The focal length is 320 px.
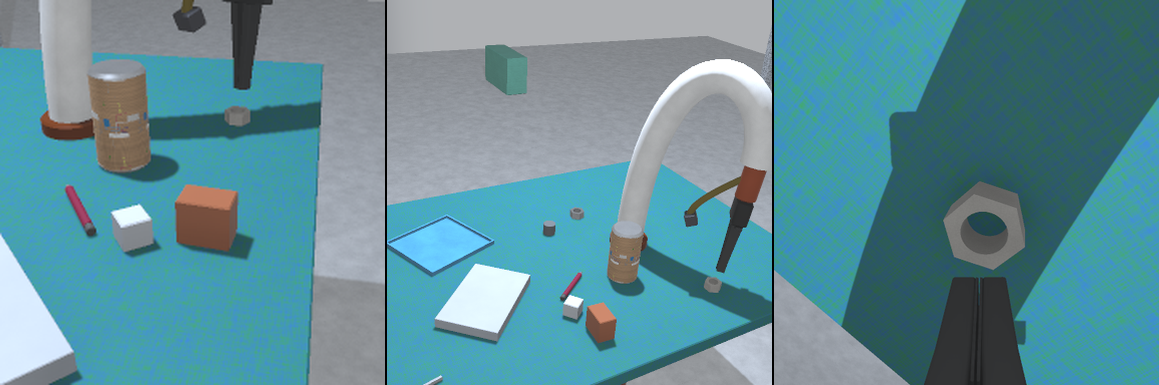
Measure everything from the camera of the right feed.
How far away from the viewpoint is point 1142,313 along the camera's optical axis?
157 mm

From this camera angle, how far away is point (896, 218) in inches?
6.37

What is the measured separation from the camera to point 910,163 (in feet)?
0.492

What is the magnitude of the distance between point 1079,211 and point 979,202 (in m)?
0.048

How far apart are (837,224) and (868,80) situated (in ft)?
0.246

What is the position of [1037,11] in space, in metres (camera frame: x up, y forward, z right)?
(0.069, 0.119, 0.027)

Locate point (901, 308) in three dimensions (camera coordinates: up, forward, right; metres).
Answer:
(-0.065, 0.182, -0.036)

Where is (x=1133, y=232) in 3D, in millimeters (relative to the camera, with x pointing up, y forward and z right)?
(-19, 143, 77)

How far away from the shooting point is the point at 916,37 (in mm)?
130

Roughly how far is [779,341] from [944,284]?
121.3 cm

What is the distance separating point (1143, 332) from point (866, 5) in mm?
200

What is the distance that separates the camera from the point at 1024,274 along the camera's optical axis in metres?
0.160

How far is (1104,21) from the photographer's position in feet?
0.381

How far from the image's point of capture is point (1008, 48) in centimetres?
12.5

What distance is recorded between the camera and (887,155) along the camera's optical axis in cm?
15.1

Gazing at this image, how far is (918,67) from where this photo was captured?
0.134 meters
